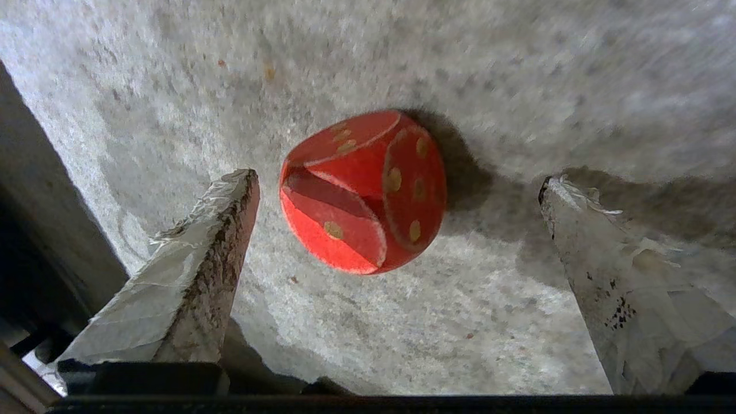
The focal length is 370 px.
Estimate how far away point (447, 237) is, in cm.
17.6
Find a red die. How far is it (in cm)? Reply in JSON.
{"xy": [361, 184], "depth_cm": 11.0}
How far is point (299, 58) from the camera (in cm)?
16.0
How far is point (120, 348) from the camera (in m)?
0.065
